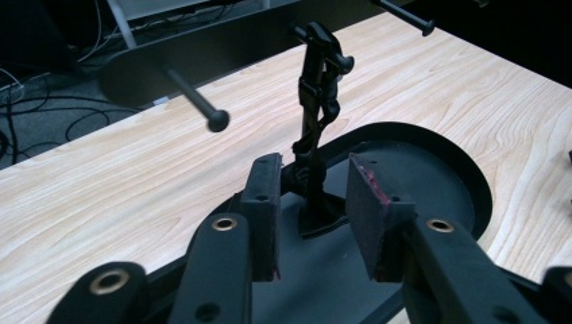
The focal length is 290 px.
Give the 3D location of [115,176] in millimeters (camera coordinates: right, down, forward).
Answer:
(-186, 15, 317)

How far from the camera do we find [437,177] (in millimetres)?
313

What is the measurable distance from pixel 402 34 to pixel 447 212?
34.5 cm

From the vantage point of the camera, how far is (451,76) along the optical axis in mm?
427

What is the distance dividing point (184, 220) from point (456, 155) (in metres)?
0.287

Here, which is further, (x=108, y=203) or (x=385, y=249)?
(x=108, y=203)

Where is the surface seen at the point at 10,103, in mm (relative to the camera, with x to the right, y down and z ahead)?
(-1256, -269, 1323)

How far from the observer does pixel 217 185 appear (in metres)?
0.310

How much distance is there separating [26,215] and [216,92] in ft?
0.816

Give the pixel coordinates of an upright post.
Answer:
(315,135)

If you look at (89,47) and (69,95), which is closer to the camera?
(69,95)

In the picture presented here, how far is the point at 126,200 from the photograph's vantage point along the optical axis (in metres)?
0.299

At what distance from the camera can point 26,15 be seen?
108.8cm

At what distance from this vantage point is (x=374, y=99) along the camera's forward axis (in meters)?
0.395

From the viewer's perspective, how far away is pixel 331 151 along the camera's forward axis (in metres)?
0.314

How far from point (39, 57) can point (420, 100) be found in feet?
5.013

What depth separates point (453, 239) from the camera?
6.4cm

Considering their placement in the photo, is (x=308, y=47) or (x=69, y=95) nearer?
(x=308, y=47)
